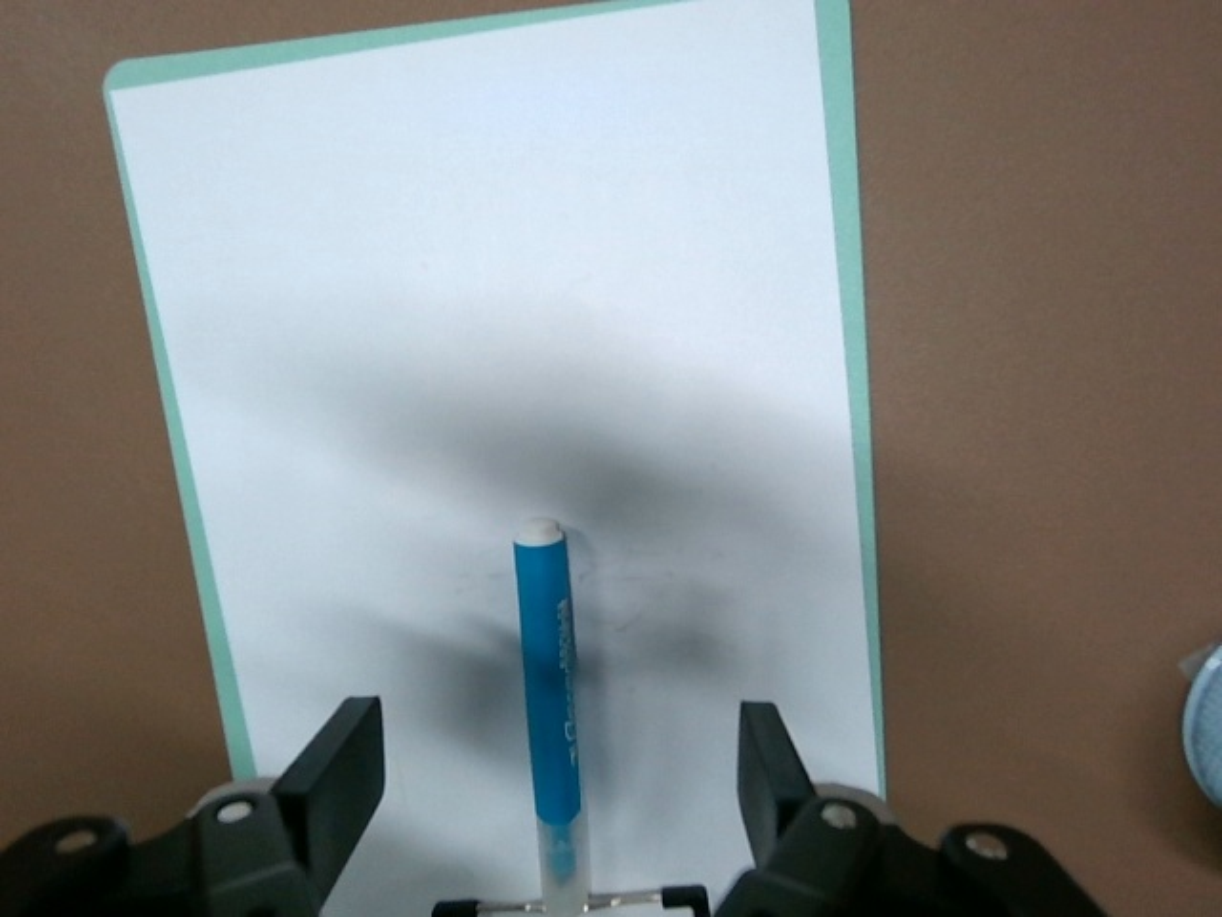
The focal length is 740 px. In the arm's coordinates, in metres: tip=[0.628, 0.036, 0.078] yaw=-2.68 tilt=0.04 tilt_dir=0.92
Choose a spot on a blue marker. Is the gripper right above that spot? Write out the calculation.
Blue marker: at (541, 553)
Going straight down, the gripper lands at: (588, 615)
Offset right in the picture ≈ -0.013 m
Offset up in the picture ≈ 0.024 m
Picture right, in the arm's axes = (cos(yaw), sin(yaw)) = (cos(-2.68), sin(-2.68)) = (-0.895, -0.445)
Picture up, in the arm's axes = (-sin(yaw), cos(yaw)) = (0.445, -0.895)
Move = offset right × picture right + offset up × picture up = -0.013 × (-0.895, -0.445) + 0.024 × (0.445, -0.895) = (0.022, -0.016) m
Target = tip + move = (0.628, 0.036) + (0.022, -0.016) = (0.650, 0.020) m
Length of the move = √(0.022² + (-0.016)²) = 0.027 m
Lined up (within 0.02 m)? 0.027 ≥ 0.02, so no
